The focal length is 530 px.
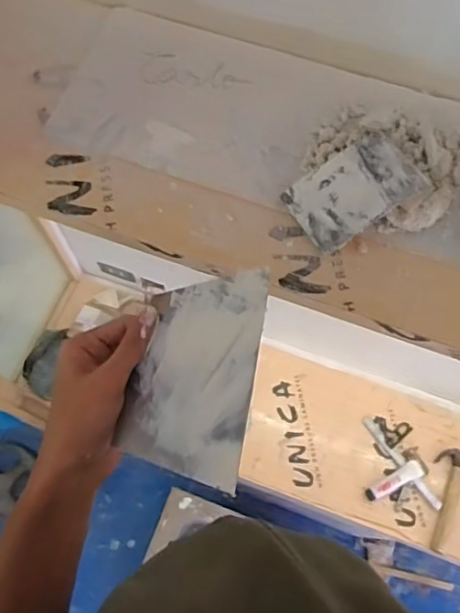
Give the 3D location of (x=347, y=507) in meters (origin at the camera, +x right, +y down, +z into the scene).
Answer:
(0.337, 0.568, 1.572)

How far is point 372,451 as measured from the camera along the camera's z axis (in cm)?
162.2

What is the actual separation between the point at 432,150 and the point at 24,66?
55.3 centimetres

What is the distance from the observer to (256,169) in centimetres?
65.8

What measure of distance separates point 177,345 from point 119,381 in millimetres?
46

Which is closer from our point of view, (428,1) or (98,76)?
(428,1)

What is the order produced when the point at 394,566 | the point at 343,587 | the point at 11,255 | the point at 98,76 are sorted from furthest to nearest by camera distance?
the point at 394,566
the point at 11,255
the point at 98,76
the point at 343,587

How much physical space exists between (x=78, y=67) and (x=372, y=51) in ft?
1.341

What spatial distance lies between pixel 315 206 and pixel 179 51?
311mm

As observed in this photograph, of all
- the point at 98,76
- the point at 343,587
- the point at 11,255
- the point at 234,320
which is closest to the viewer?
the point at 234,320

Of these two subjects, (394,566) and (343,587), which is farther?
(394,566)

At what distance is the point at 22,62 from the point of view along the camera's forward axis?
71.6cm

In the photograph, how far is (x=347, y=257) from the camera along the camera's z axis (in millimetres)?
628

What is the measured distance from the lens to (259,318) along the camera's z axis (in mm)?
357

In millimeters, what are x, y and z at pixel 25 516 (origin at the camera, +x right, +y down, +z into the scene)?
(-134, 137, 369)

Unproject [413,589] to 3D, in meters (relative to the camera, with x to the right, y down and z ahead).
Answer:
(0.775, 1.185, 2.352)

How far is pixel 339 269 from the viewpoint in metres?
0.626

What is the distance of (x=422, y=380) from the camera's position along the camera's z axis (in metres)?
1.678

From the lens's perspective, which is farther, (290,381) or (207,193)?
(290,381)

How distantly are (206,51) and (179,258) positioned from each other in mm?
309

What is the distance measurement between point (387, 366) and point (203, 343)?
143.2 cm

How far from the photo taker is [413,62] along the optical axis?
2.243 ft

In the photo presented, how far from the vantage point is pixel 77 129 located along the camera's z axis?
2.233ft
